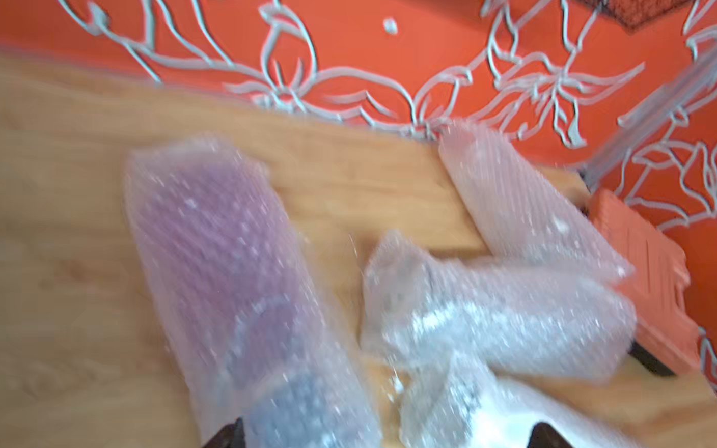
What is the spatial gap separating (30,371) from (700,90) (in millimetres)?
982

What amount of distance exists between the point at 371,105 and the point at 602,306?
0.41 m

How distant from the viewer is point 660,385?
438mm

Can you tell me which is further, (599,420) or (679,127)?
(679,127)

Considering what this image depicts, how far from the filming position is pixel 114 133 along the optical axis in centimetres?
38.7

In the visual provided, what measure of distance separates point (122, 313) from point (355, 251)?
221 millimetres

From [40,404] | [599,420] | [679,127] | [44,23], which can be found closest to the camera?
[40,404]

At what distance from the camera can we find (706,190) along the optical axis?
1.879ft

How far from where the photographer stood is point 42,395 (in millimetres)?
244

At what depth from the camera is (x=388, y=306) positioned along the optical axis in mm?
309

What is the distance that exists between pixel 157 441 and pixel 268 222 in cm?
16.5

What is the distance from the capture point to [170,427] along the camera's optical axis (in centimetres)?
25.4

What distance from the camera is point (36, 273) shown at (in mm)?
287

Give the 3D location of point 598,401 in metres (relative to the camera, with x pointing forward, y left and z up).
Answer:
(0.388, -0.298, -0.205)

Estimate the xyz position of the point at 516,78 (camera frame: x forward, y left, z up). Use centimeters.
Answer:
(56.4, -26.4, 22.5)

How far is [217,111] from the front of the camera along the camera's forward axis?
0.46m

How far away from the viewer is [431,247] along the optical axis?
44.5 centimetres

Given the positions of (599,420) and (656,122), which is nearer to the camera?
(599,420)

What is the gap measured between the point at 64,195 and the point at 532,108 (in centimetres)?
67.1

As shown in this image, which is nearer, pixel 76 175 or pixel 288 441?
pixel 288 441

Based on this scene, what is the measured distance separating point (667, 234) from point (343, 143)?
644mm

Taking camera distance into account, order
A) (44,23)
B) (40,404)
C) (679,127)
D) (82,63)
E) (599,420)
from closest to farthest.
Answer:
(40,404), (599,420), (44,23), (82,63), (679,127)

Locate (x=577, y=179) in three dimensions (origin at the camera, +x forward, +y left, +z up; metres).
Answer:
(0.713, -0.478, 0.090)
